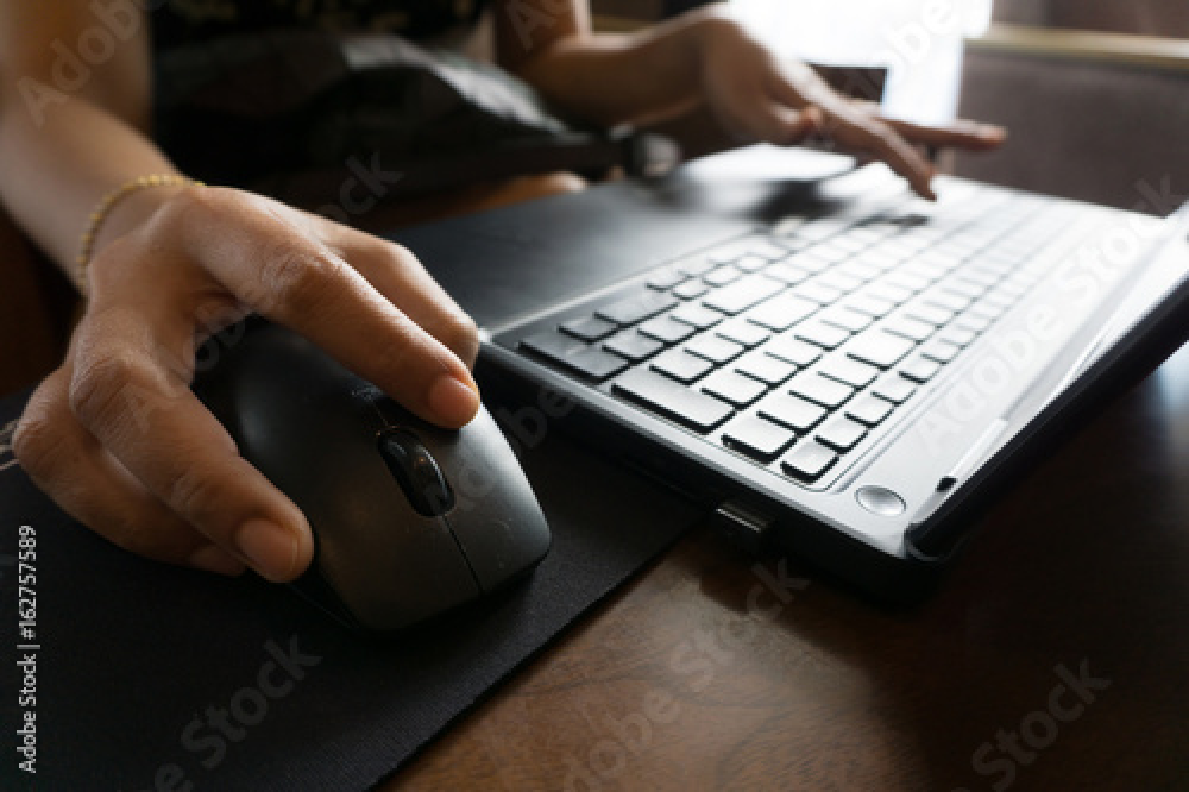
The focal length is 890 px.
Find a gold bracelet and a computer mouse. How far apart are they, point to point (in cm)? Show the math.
Gold bracelet: at (108, 210), depth ≈ 34.6 cm
Computer mouse: at (376, 484), depth ≈ 23.0 cm
Offset across the image ≈ 16.3 cm
Depth offset = 34.6 - 23.0 = 11.6 cm
Straight-line distance = √(offset across the image² + depth offset²) = √(16.3² + 11.6²) = 20.0 cm
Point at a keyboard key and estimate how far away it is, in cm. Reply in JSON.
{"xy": [674, 400], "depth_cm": 27.5}
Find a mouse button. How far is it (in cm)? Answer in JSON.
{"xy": [495, 507], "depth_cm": 23.6}
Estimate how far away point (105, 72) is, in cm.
45.0
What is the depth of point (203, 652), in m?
0.217
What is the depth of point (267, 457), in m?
0.236
